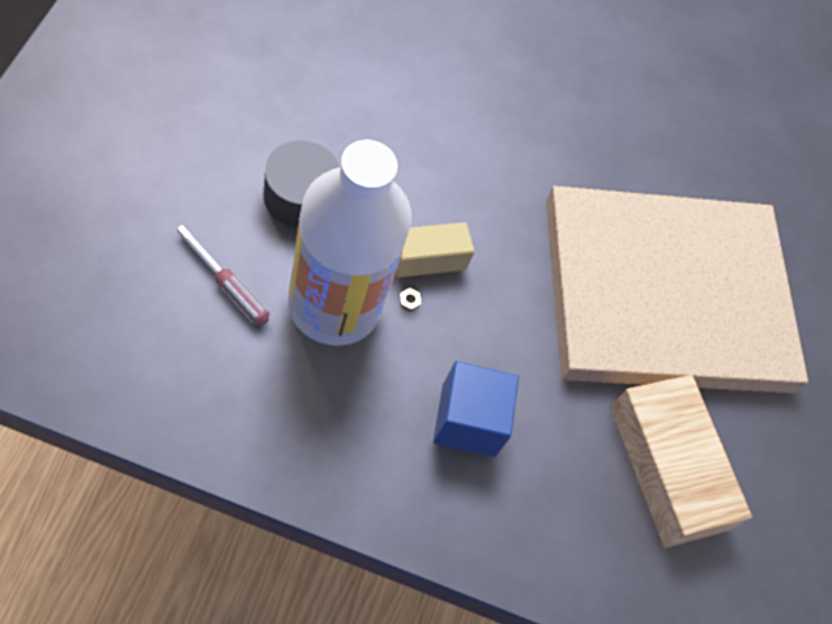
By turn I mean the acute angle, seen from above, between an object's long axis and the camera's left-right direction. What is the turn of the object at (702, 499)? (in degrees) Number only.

73

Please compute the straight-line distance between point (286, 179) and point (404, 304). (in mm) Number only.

118

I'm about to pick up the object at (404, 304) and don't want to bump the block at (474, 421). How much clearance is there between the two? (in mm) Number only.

57

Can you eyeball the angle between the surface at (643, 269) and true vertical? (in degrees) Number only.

90

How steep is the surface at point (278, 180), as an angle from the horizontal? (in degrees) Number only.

0

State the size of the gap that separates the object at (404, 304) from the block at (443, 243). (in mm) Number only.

13

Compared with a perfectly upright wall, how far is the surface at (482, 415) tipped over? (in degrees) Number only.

90

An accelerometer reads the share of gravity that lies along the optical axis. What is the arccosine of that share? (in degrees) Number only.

28

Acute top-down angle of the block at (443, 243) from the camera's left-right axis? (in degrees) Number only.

13

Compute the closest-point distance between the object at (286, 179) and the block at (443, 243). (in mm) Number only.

48

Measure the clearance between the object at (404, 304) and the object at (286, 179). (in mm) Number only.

79

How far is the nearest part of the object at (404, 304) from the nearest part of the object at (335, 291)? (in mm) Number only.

13

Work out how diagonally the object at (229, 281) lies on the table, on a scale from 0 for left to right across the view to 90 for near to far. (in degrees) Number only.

47

